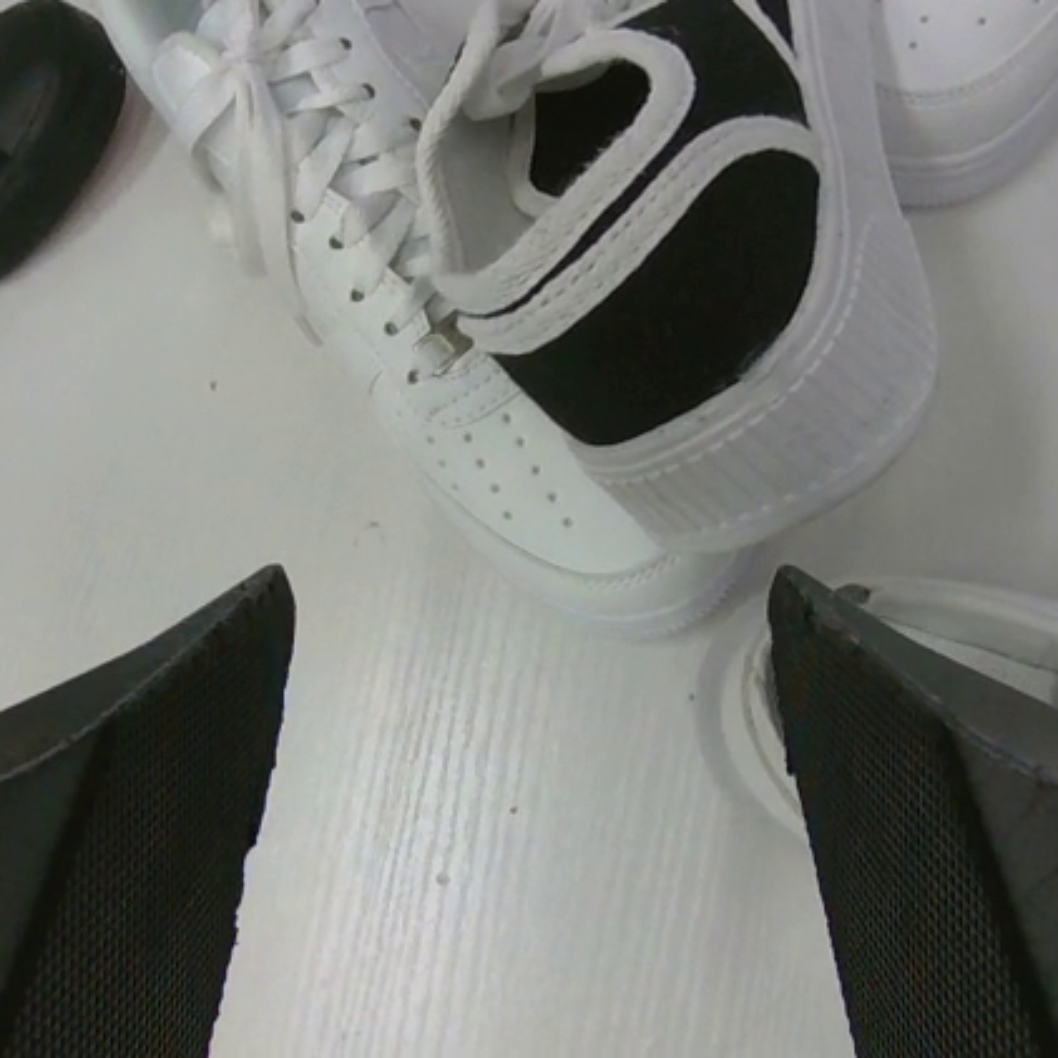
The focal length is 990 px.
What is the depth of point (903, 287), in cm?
18.9
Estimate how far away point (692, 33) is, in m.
0.200
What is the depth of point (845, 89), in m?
0.217
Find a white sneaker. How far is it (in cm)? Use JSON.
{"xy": [272, 51], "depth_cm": 24.7}
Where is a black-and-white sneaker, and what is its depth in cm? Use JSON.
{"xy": [674, 234], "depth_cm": 16.5}
